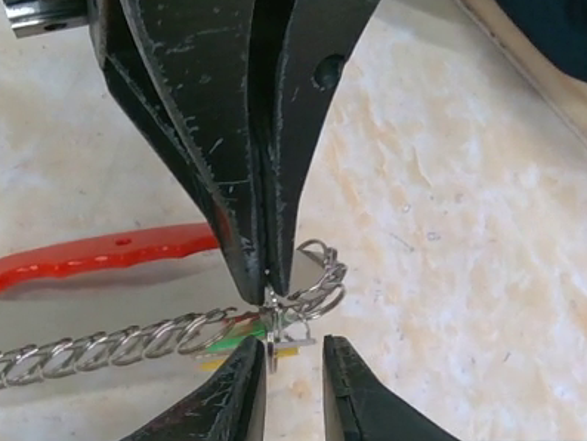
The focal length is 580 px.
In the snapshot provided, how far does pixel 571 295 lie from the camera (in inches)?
15.81

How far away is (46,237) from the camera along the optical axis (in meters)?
0.245

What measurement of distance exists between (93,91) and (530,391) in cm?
30.8

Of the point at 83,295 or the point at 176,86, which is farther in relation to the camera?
the point at 83,295

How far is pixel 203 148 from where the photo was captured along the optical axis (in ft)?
0.406

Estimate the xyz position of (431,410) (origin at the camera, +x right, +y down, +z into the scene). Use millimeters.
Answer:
(78, 107, 317)

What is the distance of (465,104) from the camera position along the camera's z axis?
1.298ft

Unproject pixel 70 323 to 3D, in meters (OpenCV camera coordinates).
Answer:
(-0.092, 0.043, 0.239)

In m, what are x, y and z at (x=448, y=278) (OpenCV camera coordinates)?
(0.095, 0.036, 0.349)

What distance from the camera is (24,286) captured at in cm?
23.5

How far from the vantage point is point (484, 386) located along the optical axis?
0.341 meters

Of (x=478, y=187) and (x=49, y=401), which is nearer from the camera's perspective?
(x=49, y=401)

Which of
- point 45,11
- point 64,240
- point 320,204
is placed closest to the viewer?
point 45,11

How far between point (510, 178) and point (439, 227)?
0.270ft

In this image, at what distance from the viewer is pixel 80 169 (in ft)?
0.853

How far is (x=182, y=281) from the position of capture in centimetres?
26.7

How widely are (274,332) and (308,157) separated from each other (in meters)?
0.063

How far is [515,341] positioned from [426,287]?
7.9 cm

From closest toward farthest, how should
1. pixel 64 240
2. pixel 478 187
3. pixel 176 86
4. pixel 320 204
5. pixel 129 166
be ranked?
pixel 176 86, pixel 64 240, pixel 129 166, pixel 320 204, pixel 478 187

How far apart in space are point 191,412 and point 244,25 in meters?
0.064

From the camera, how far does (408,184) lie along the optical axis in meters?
0.352

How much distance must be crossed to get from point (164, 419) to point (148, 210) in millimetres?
191

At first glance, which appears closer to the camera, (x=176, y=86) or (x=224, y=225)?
(x=176, y=86)
